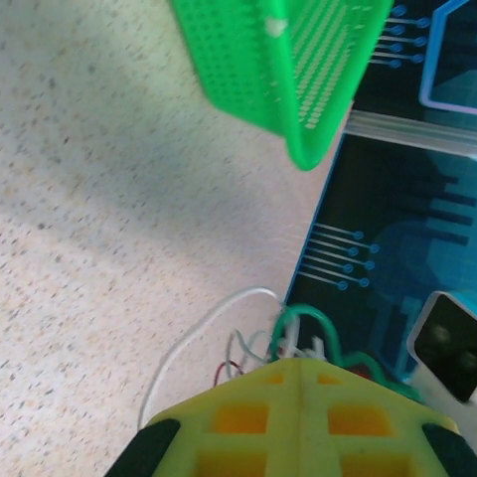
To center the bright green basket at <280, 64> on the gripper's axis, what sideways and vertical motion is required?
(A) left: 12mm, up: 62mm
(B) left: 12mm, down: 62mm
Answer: (A) left: 12mm, up: 62mm
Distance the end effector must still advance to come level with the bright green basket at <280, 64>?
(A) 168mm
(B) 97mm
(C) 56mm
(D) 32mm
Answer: (A) 168mm
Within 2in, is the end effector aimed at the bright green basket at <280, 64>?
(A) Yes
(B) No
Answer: (B) No
